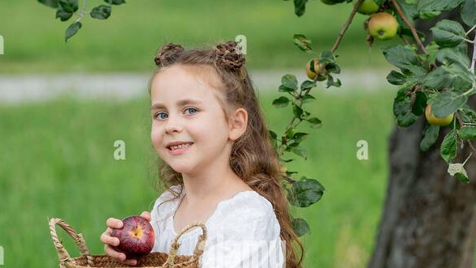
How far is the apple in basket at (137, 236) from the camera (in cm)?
233.2
